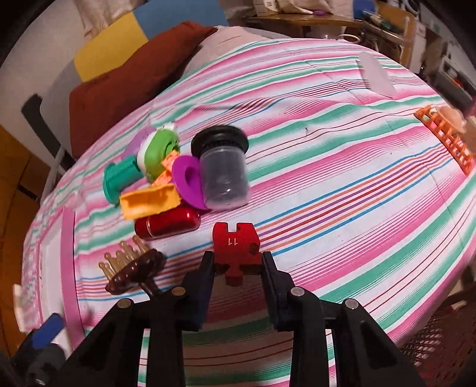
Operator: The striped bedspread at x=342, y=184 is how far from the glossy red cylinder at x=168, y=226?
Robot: 17.2 centimeters.
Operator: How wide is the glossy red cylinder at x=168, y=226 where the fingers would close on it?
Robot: 2.5 centimeters.
